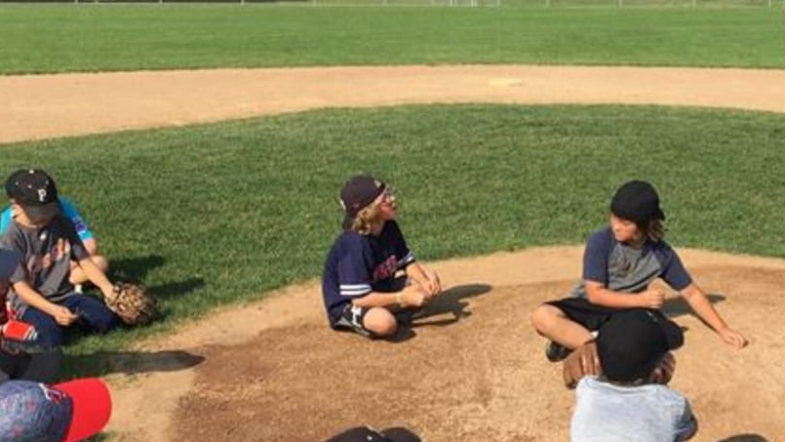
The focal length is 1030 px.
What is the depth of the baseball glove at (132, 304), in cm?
577.7
